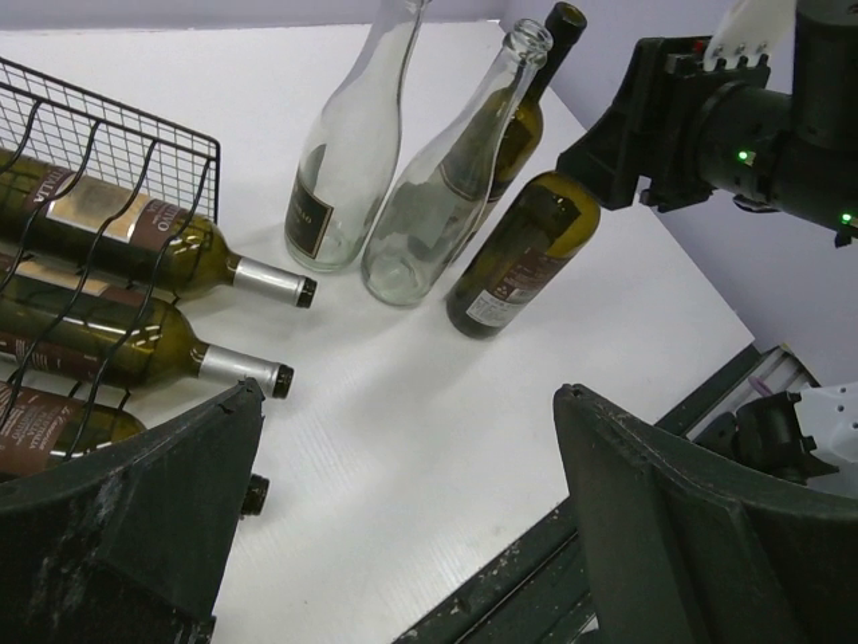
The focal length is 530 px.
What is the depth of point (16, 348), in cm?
35.4
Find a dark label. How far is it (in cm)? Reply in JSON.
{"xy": [40, 415], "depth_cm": 32.5}
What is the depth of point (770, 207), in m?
0.288
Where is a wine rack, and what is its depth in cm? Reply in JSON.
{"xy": [58, 124], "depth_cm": 51.8}
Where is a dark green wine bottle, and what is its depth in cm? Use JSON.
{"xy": [550, 222], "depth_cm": 43.3}
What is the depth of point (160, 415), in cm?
42.8
